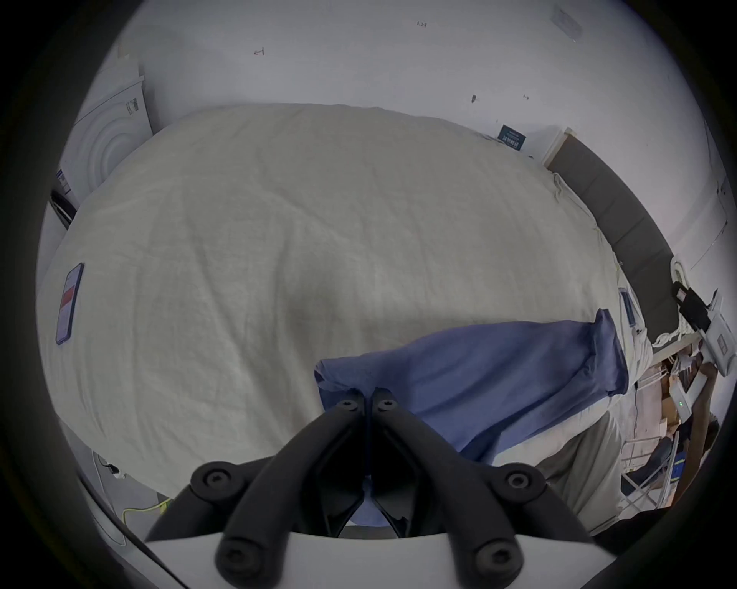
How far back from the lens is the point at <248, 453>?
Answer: Approximately 15.0 cm.
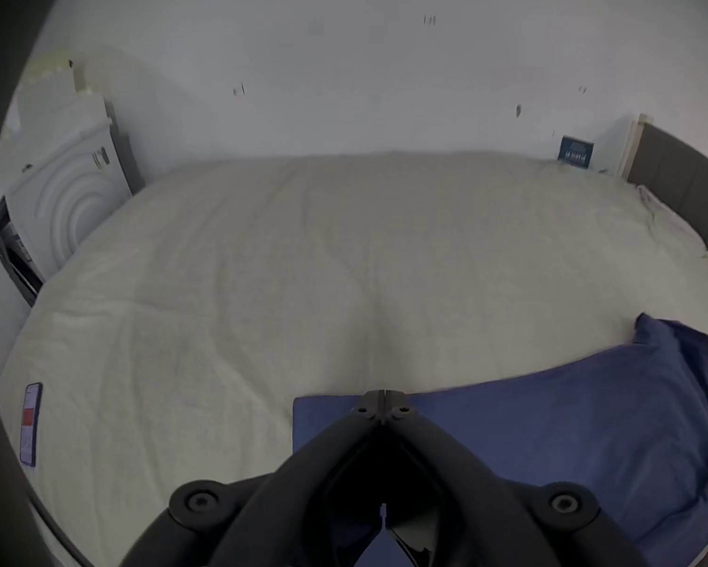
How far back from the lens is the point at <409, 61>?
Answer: Approximately 62.9 cm.
